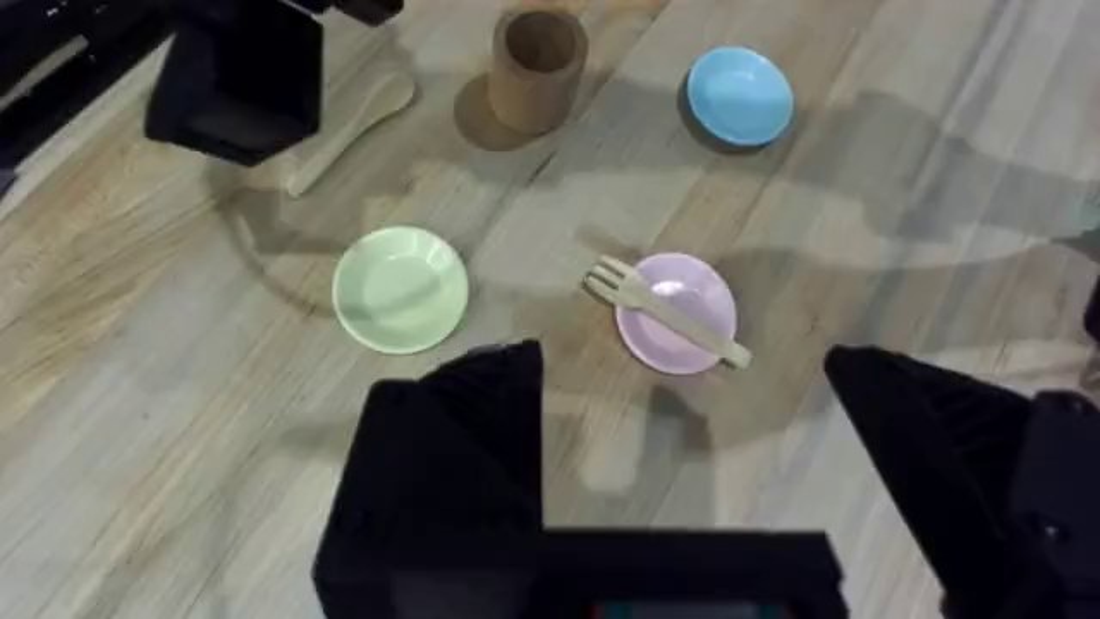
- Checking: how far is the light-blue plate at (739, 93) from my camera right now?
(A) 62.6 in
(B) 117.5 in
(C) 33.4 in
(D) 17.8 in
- D
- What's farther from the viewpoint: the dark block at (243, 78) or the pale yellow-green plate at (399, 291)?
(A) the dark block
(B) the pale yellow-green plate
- B
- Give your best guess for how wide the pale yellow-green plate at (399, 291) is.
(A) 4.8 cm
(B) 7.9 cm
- B
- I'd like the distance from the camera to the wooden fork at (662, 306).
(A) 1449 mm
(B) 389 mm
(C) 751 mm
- B
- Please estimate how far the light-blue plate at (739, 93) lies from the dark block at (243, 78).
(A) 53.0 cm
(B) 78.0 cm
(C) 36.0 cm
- C
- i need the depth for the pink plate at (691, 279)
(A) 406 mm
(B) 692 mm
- A
